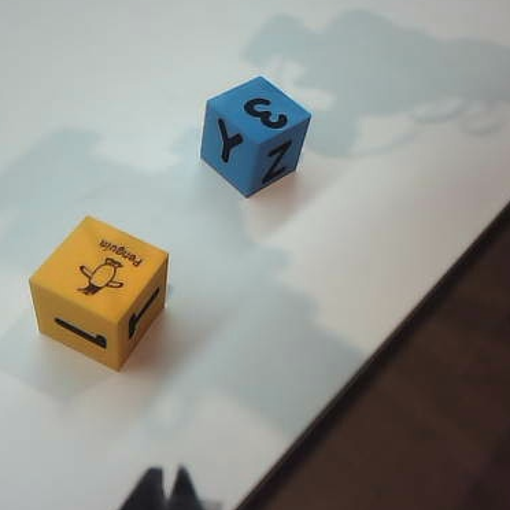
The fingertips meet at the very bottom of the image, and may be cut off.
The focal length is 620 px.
Would you say the blue block is less than 5.6 inches from the gripper's fingertips? (yes/no)
Answer: No.
